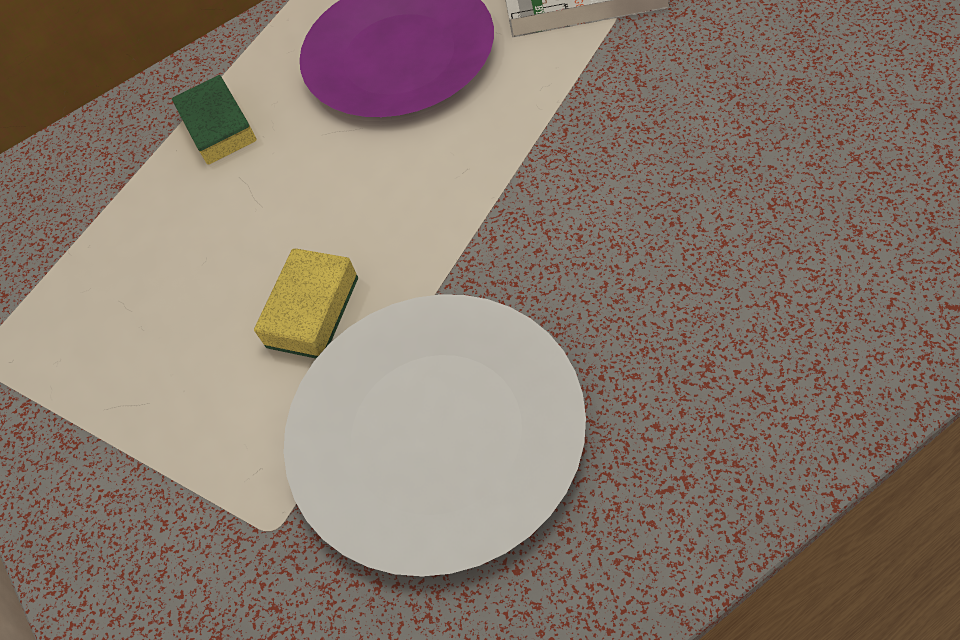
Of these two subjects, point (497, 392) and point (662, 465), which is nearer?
point (662, 465)

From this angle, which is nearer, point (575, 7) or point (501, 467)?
point (501, 467)

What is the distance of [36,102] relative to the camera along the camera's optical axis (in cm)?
131.5

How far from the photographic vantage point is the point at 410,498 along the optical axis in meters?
0.79

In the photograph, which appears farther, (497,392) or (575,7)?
(575,7)

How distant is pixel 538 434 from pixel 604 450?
58 mm

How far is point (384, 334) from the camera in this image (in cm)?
86.8

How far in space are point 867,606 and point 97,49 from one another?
1.47m

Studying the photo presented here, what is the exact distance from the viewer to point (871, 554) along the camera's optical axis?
154.5cm

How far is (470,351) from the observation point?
0.85 metres

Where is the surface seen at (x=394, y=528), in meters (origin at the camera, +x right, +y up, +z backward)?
(-0.072, -0.175, -0.772)

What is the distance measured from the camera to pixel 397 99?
1.03 metres

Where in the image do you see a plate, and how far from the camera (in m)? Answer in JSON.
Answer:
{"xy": [394, 53], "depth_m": 1.082}

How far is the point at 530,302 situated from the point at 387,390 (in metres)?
0.16

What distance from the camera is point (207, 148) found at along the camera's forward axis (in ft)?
3.34

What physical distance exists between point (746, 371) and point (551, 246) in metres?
0.23

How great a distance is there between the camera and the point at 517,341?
84.3cm

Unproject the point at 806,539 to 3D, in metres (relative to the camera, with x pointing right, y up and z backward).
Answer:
(0.259, -0.174, -0.730)
